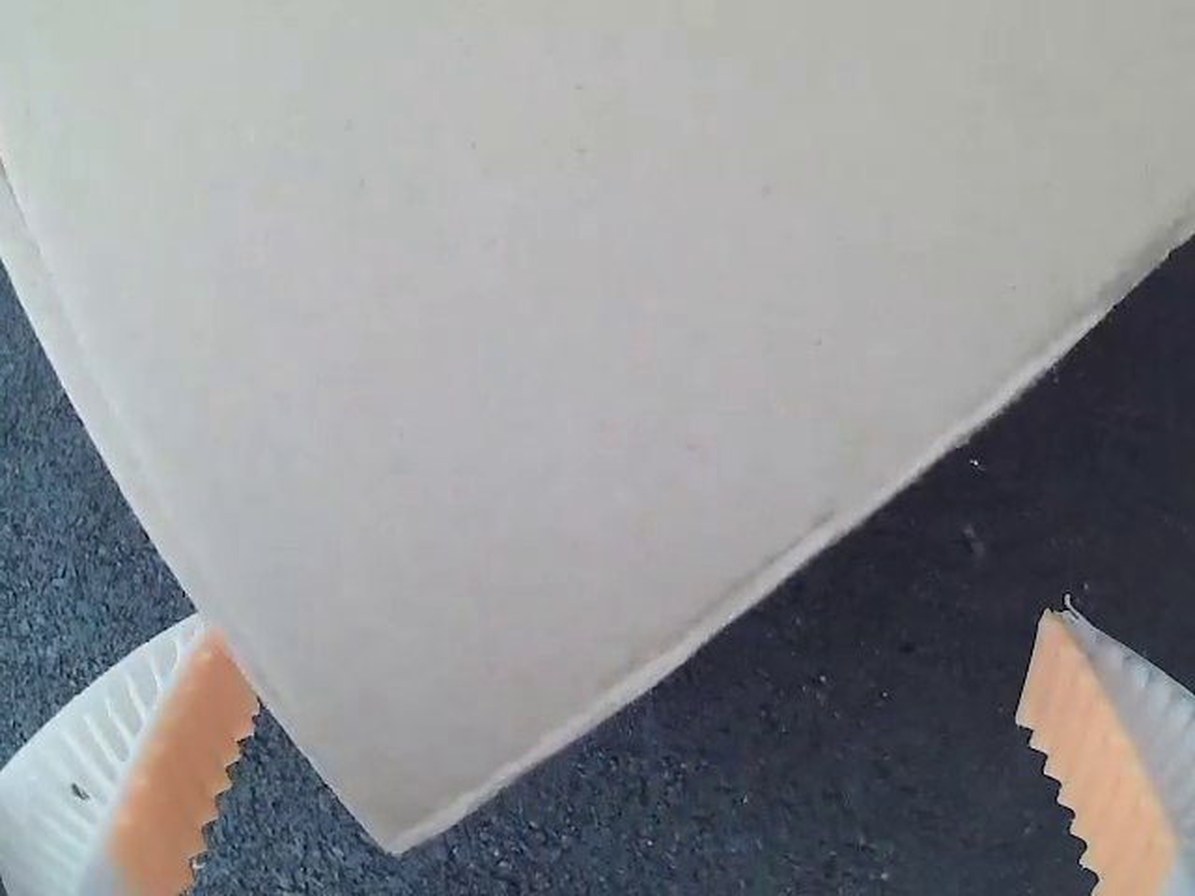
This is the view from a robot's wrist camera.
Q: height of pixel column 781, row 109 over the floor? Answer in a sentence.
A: It's 82 mm up.
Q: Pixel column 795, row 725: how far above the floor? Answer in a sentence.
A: Its height is 0 mm.
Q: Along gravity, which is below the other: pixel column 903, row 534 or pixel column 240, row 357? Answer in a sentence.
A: It's pixel column 903, row 534.
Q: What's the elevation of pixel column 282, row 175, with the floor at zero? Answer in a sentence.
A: Its height is 86 mm.
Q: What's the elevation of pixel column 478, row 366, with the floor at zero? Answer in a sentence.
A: It's 79 mm up.
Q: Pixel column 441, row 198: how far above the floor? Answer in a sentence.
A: Its height is 83 mm.
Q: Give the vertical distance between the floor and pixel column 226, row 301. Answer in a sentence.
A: It's 84 mm up.
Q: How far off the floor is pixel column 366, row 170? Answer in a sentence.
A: It's 85 mm up.
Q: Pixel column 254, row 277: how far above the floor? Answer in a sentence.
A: Its height is 84 mm.
